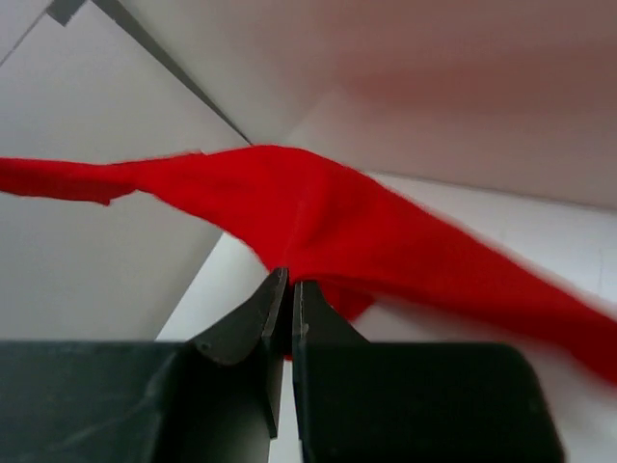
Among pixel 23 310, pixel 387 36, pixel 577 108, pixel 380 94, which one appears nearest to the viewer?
pixel 577 108

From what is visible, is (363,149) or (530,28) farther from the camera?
(363,149)

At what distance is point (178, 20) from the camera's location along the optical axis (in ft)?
1.983

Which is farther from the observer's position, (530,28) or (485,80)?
(485,80)

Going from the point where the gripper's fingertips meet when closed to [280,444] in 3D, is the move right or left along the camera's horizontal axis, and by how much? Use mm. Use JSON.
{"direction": "left", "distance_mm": 39}

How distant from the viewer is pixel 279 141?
0.839m

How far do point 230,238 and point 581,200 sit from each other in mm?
722

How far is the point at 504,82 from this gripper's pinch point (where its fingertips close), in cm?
35.4

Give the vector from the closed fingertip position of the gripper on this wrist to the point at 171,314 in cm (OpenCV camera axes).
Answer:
(-34.4, 18.1, 80.7)

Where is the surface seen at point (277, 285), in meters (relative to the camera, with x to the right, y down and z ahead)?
(-0.010, 0.016, 0.125)

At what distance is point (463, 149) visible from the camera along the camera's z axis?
51.5 centimetres

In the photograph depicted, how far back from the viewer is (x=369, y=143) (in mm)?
632

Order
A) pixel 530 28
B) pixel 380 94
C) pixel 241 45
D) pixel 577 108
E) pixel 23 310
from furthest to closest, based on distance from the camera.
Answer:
pixel 23 310
pixel 241 45
pixel 380 94
pixel 577 108
pixel 530 28

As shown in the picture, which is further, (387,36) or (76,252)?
(76,252)

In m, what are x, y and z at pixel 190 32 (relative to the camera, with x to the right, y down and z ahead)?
(-0.196, -0.340, 0.620)

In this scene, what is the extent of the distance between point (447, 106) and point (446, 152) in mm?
99

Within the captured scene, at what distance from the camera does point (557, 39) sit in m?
0.315

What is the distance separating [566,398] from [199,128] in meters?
0.853

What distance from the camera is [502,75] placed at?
14.74 inches

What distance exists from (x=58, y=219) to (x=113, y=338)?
0.309 metres

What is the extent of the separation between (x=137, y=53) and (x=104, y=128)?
0.560 feet

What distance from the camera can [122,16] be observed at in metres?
0.718

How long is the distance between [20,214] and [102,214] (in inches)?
5.62

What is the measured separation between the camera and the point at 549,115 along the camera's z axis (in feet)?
1.271

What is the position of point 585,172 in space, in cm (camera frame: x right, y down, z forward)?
(32.0, -7.5, 43.1)

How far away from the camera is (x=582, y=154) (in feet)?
1.351

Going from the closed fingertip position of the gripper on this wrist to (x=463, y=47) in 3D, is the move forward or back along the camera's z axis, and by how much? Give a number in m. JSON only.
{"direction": "forward", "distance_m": 0.220}
